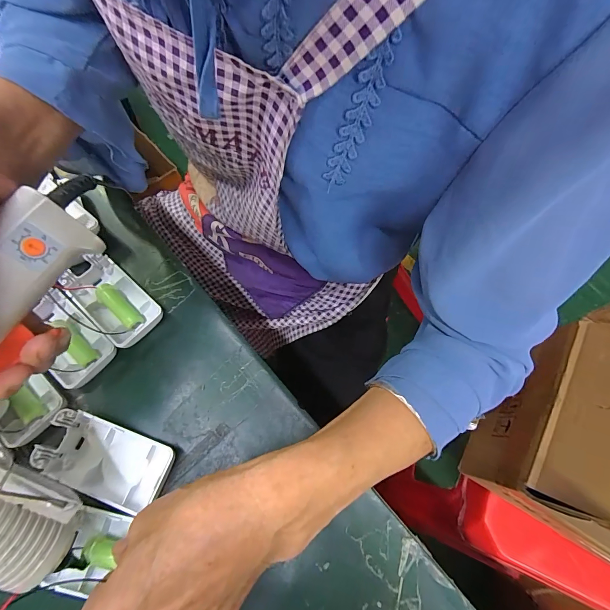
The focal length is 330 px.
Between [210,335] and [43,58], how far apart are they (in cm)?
22.5

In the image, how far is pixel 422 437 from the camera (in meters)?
0.20

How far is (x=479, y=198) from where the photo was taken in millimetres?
168

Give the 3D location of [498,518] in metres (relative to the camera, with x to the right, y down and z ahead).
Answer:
(0.269, 0.296, 0.452)

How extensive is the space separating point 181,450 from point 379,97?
0.26 metres

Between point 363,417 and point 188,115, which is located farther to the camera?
point 188,115

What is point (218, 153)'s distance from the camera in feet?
0.86

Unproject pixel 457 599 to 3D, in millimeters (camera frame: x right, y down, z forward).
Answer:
(99, 192, 212)

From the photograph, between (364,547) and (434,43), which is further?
(364,547)

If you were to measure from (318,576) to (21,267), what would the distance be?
259 mm

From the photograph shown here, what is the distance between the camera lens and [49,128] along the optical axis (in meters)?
0.22

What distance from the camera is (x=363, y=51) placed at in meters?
0.15

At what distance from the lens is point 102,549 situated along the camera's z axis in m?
0.21

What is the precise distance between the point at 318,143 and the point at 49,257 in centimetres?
16.3

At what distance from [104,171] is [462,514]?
25.79 inches

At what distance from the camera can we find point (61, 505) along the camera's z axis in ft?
0.61

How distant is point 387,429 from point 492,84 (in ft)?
0.59

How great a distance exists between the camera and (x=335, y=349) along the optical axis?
46.4 centimetres

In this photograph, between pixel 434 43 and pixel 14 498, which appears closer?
pixel 434 43

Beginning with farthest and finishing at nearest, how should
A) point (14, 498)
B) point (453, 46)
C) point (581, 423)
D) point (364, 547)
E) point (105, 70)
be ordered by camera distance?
point (581, 423) → point (105, 70) → point (364, 547) → point (14, 498) → point (453, 46)

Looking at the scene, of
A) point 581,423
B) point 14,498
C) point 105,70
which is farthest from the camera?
point 581,423

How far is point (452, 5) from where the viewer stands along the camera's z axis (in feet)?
0.41

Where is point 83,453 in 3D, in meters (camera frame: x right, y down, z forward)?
(-0.167, 0.112, 0.245)
